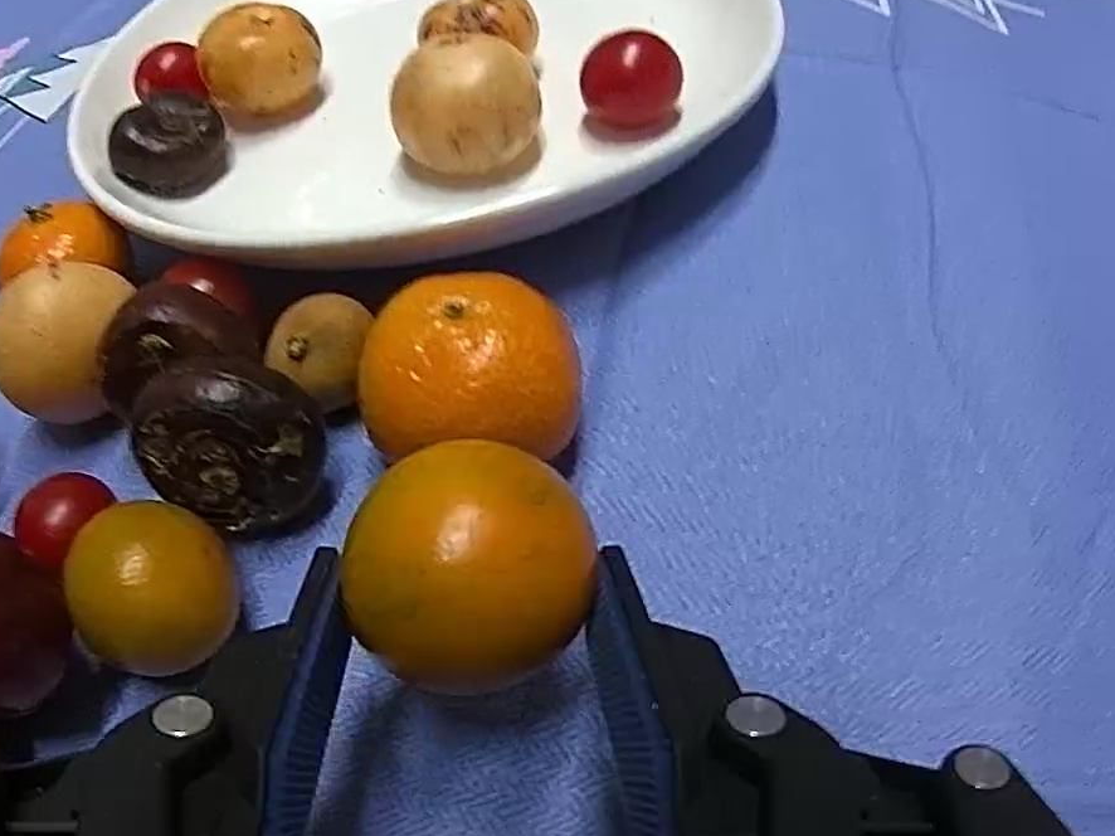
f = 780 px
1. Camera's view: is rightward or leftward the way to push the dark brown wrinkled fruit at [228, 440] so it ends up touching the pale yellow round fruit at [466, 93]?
Rightward.
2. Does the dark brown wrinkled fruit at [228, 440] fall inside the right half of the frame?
No.
